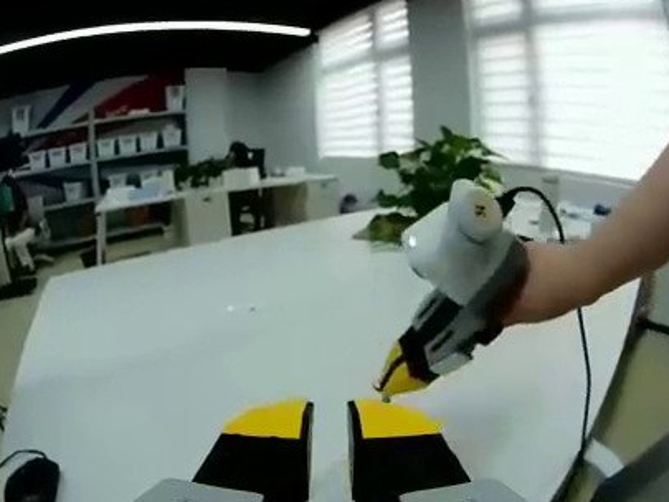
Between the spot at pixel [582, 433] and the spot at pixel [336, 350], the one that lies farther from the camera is the spot at pixel [336, 350].
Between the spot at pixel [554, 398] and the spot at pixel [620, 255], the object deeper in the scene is the spot at pixel [554, 398].
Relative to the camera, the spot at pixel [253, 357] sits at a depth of 20.1 inches.
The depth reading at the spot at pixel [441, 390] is 16.4 inches.
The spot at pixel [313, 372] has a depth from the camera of 18.7 inches.
